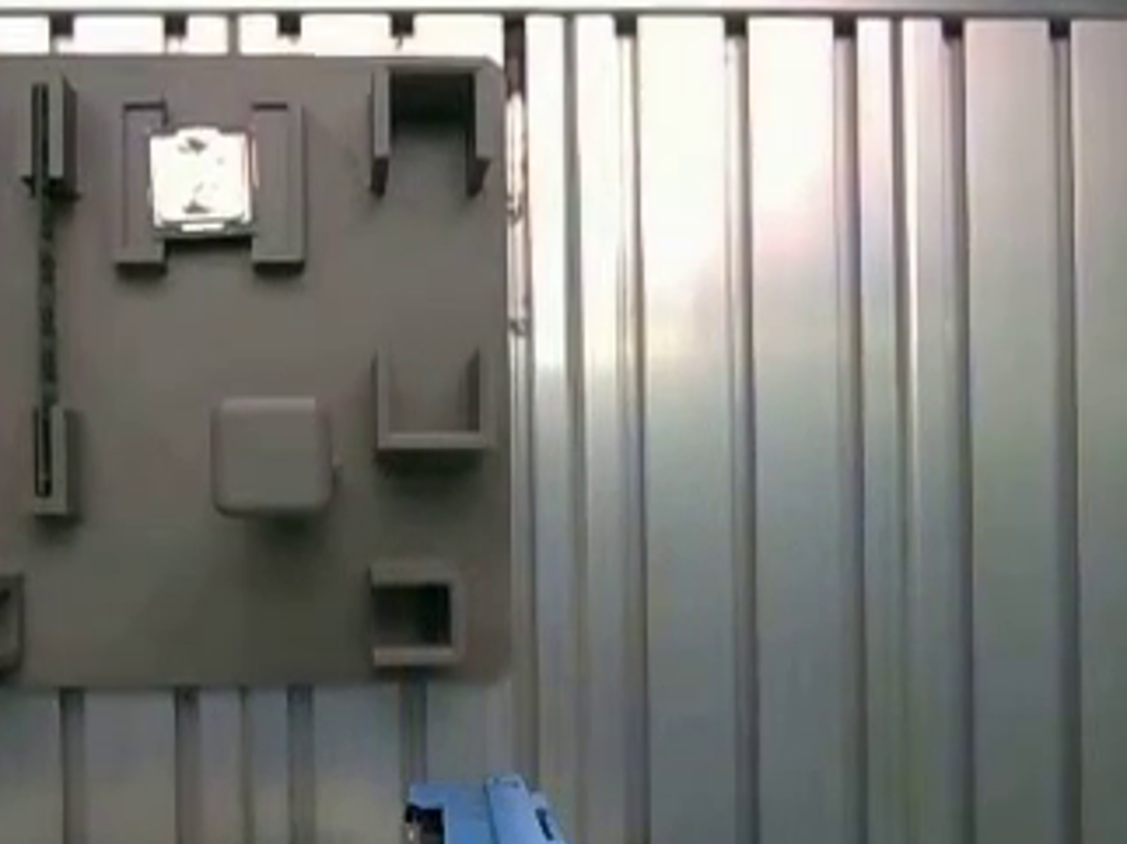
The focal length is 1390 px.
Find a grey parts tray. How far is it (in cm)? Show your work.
Location: (211, 369)
Endpoints: (206, 57), (206, 684)
Size in pixels = 684 - 57 = 627 px
Physical size ≈ 21.6 cm
Depth = focal length × physical size / size in pixels = 1390 × 21.6 / 627 = 47.9 cm
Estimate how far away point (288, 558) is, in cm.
48.1
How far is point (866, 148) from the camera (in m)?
0.50
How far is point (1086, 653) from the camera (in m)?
0.51
